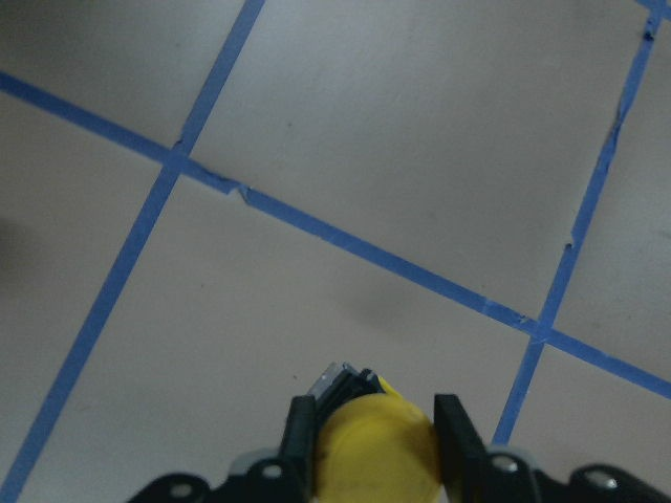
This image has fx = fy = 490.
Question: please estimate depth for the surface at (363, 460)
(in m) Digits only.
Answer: 0.134

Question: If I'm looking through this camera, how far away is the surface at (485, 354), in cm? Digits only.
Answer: 29.2

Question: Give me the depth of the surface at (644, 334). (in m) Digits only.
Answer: 0.308

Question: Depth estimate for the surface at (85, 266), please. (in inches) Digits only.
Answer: 10.4

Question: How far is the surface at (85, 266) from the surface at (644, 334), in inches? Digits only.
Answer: 13.3

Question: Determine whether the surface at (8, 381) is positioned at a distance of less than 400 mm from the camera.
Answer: yep

